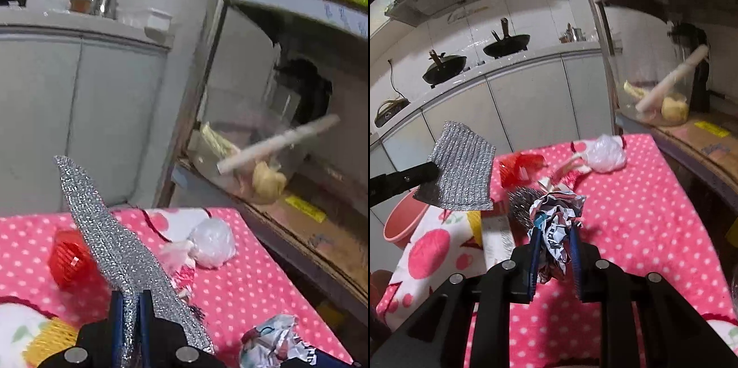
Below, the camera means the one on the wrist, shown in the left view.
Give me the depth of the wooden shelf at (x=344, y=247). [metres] 0.46m
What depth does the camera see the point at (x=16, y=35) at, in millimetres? 601mm
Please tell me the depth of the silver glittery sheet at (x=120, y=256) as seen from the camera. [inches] 5in
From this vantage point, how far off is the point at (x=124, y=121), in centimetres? 106cm
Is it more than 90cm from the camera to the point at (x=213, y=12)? Nope
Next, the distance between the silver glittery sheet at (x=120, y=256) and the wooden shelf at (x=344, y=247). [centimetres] 47cm
